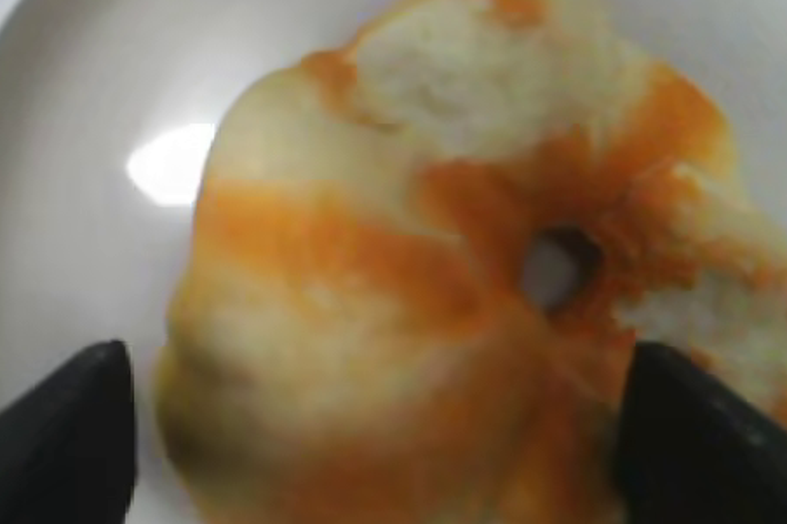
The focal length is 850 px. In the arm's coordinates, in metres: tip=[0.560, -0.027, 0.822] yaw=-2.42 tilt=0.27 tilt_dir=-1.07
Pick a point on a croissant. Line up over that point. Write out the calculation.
Croissant: pixel (462, 295)
Going straight down, the gripper lands at: (373, 404)
Gap right in the image ≈ 0.012 m
Gap up in the image ≈ 0.015 m
Image right, in the arm's axes = (cos(yaw), sin(yaw)) = (cos(-2.42), sin(-2.42)) = (-0.751, -0.661)
Image up, in the arm's axes = (-sin(yaw), cos(yaw)) = (0.661, -0.751)
Move = gap right × image right + gap up × image up = 0.012 × (-0.751, -0.661) + 0.015 × (0.661, -0.751) = (0.001, -0.019) m
New position = tip + move = (0.560, -0.027) + (0.001, -0.019) = (0.561, -0.046) m
Distance to move = √(0.001² + (-0.019)²) = 0.019 m
Lined up to begin with (within 0.02 m)? 0.019 < 0.02, so yes
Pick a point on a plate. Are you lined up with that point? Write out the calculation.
Plate: pixel (46, 138)
Going straight down, the gripper lands at: (373, 404)
Gap right in the image ≈ -0.054 m
Gap up in the image ≈ 0.036 m
Image right, in the arm's axes = (cos(yaw), sin(yaw)) = (cos(-2.42), sin(-2.42)) = (-0.751, -0.661)
Image up, in the arm's axes = (-sin(yaw), cos(yaw)) = (0.661, -0.751)
Move = gap right × image right + gap up × image up = -0.054 × (-0.751, -0.661) + 0.036 × (0.661, -0.751) = (0.064, 0.009) m
New position = tip + move = (0.560, -0.027) + (0.064, 0.009) = (0.624, -0.018) m
Distance to move = √(0.064² + 0.009²) = 0.065 m
Lined up (within 0.02 m)? 0.065 ≥ 0.02, so no
